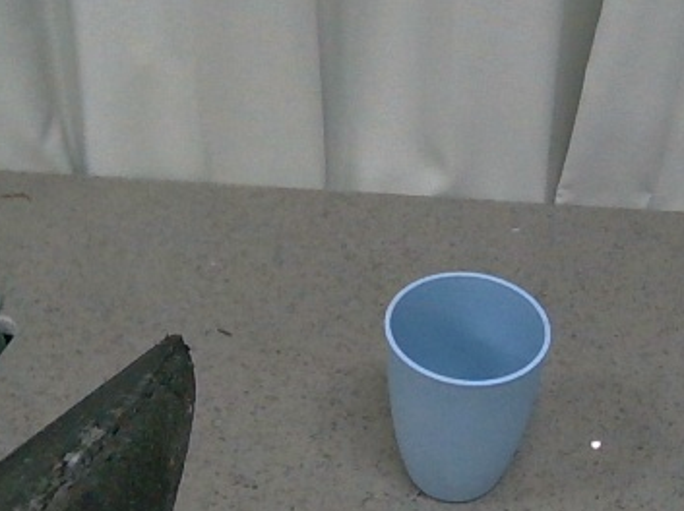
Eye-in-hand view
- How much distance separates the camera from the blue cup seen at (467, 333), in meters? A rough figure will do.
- 0.42 m
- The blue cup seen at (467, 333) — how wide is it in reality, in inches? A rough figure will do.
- 3 in
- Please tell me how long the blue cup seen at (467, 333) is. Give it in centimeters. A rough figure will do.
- 12 cm
